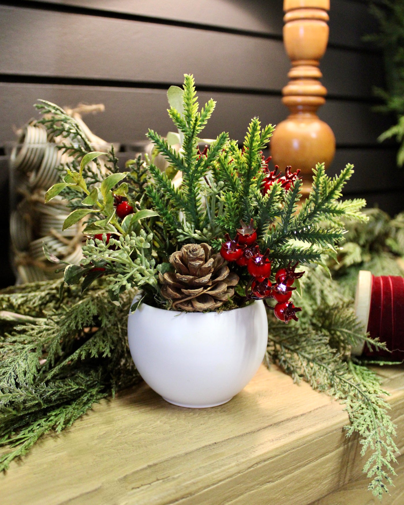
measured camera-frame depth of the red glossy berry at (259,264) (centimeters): 49
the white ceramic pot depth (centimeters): 50
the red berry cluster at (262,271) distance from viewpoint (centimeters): 49
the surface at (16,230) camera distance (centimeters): 71
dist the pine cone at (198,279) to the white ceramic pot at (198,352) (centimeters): 5
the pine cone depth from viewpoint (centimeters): 49
